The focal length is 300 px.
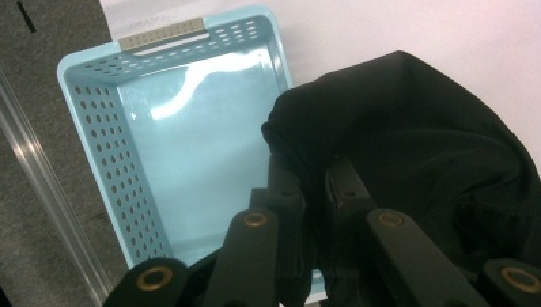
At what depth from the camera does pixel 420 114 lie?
17.0 cm

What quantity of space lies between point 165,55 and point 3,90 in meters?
1.002

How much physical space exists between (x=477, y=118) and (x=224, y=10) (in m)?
0.285

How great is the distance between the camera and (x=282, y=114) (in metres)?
0.107

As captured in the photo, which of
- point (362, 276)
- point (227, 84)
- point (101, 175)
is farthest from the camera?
point (227, 84)

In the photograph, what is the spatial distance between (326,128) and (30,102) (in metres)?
1.214

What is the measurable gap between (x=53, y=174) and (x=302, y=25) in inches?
41.79

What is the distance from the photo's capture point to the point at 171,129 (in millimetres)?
365

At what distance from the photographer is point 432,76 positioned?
170 millimetres

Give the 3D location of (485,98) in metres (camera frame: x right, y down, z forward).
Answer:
(0.277, -0.071, 0.370)

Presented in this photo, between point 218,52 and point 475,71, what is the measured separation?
320 millimetres

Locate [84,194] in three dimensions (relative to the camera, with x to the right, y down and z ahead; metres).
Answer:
(-0.653, 0.146, 1.048)

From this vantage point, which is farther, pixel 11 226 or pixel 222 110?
pixel 11 226

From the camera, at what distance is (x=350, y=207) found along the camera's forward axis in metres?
0.078

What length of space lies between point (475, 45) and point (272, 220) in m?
0.411

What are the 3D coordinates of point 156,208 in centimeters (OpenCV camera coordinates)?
(-14.5, 7.1, 38.1)

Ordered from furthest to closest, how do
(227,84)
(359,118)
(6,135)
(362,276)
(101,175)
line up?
(6,135) → (227,84) → (101,175) → (359,118) → (362,276)

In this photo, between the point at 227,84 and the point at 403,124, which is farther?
the point at 227,84

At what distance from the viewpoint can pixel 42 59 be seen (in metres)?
0.974

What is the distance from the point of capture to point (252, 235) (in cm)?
6.7

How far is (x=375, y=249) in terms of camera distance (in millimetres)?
65

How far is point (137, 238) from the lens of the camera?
0.323 m

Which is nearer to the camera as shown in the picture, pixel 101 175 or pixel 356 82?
pixel 356 82
